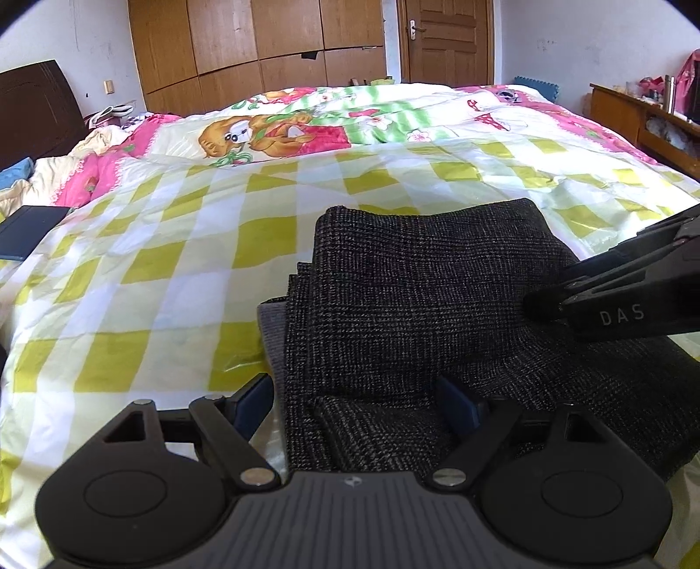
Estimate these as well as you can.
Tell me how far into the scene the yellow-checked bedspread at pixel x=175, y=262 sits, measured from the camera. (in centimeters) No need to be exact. About 25 cm.
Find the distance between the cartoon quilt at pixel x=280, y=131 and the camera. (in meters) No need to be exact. About 0.56 m.
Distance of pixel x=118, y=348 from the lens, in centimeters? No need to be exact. About 18 cm.
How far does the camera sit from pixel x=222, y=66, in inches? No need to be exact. About 62 in.
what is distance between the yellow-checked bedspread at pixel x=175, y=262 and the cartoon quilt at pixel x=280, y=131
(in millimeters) About 422 mm.
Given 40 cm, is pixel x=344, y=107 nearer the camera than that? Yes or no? No.
